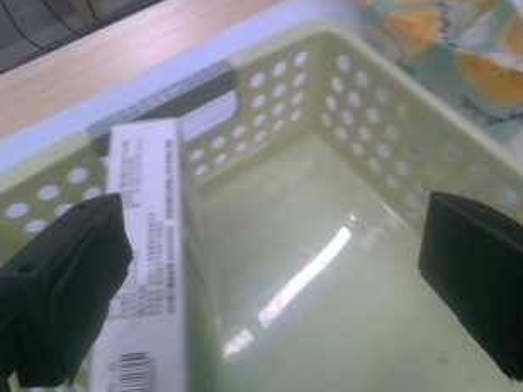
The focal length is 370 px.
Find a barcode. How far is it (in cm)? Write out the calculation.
Position in the image: (133, 362)
Edge pixels: (118, 373), (152, 371)
Size in the image = √((152 - 118)² + (373 - 371)²) = 34 px
Real size ≈ 1.0 cm
Depth = focal length · real size / size in the image = 370 · 1.0 / 34 = 10.9 cm
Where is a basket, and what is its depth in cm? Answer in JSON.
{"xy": [313, 84], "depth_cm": 23.0}
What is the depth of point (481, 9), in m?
0.211
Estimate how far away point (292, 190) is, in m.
0.242
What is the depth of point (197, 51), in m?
0.323
